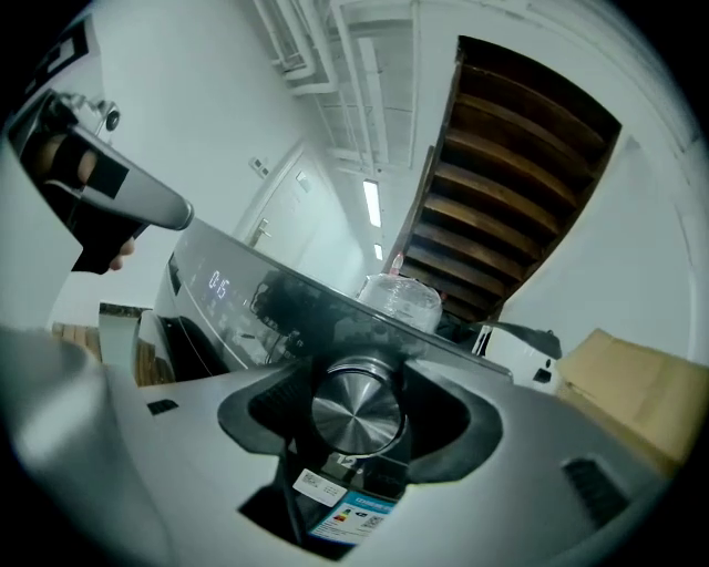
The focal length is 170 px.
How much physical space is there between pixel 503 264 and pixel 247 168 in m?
2.397

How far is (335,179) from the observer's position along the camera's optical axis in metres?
2.167

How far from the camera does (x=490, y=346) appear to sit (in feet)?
2.601

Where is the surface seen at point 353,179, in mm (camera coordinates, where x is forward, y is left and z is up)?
(2420, 30, 1614)

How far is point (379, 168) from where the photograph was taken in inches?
79.31

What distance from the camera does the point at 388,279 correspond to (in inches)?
39.96

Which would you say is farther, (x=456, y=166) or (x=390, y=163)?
(x=390, y=163)

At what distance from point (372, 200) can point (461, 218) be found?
1472 mm

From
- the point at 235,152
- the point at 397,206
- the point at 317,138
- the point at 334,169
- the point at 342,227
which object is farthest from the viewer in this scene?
the point at 342,227

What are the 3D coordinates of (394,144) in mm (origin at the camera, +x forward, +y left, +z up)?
(1405, -399, 1400)

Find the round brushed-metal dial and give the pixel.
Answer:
(358, 413)

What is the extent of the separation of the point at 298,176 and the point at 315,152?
0.370m

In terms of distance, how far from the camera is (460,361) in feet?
0.288

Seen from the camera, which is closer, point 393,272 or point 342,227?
point 393,272

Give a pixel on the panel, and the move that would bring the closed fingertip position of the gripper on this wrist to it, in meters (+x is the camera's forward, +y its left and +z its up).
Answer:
[238, 290], offset (0.036, 0.106, 0.044)

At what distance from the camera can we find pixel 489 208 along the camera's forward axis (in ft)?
3.512

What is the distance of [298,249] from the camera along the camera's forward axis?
216.3 centimetres

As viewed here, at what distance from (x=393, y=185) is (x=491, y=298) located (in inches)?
77.68

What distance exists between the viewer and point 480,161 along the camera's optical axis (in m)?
0.871
